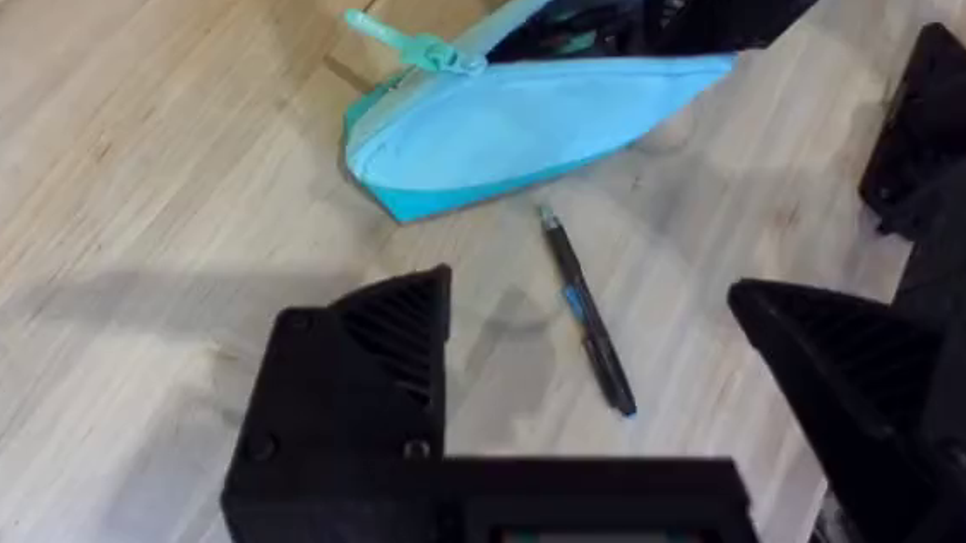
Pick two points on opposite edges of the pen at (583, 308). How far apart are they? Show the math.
Actual size ≈ 14.0 cm
Opposite edges: (541, 207), (627, 414)
Size in pixels = √((627 - 541)² + (414 - 207)²) = 224 px
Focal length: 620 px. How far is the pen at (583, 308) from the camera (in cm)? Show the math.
Distance from the camera = focal length · actual size / size in pixels = 620 · 14.0 / 224 = 38.8 cm
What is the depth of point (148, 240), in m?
0.324
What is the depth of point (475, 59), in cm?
29.0
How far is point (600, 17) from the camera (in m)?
0.386
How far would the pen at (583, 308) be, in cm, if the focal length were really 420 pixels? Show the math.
Distance from the camera = focal length · actual size / size in pixels = 420 · 14.0 / 224 = 26.2 cm
